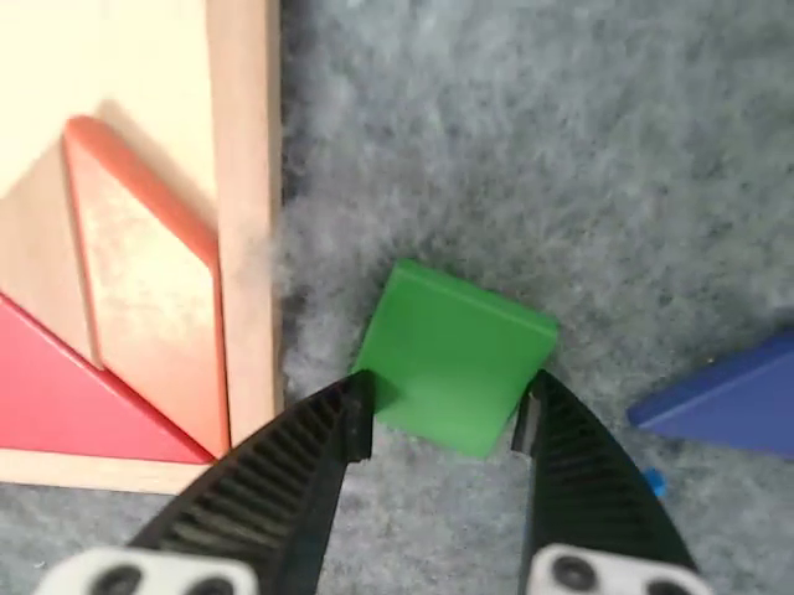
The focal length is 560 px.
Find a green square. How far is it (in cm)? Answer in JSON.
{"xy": [452, 352], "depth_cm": 11.7}
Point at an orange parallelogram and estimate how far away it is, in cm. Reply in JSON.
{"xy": [143, 286], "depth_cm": 11.1}
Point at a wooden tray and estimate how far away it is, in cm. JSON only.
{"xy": [242, 187], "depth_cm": 10.2}
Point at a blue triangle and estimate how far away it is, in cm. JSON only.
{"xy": [726, 397], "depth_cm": 11.6}
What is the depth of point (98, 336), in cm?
11.7
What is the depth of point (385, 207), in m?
0.110
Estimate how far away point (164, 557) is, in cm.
7.4
